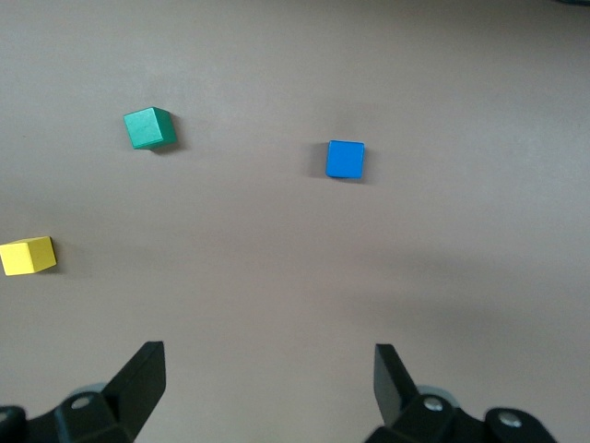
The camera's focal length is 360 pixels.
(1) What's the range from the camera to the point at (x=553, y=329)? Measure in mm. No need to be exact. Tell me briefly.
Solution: The depth of the point at (x=553, y=329) is 570 millimetres.
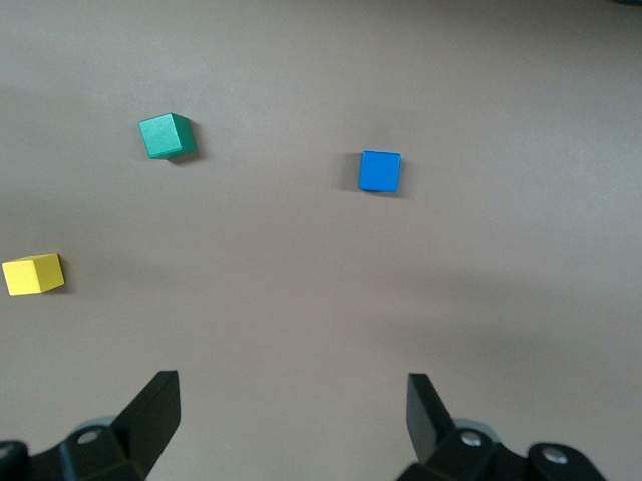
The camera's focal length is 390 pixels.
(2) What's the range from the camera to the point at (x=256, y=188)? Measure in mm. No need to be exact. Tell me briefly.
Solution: The depth of the point at (x=256, y=188) is 560 millimetres.
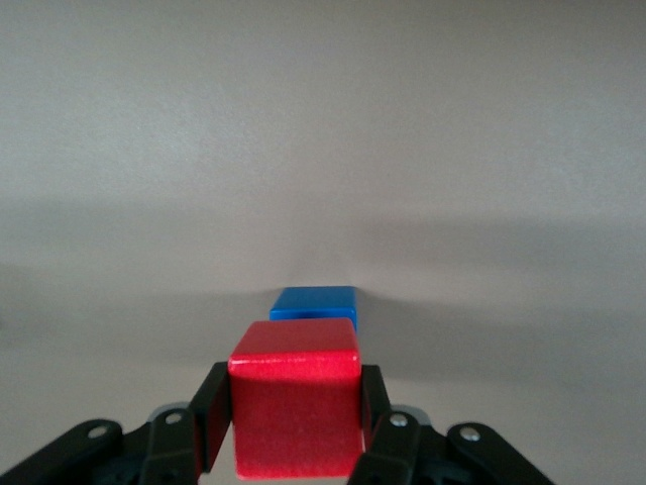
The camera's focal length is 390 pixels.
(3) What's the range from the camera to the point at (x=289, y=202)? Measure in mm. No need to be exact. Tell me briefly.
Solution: The depth of the point at (x=289, y=202) is 256 millimetres.
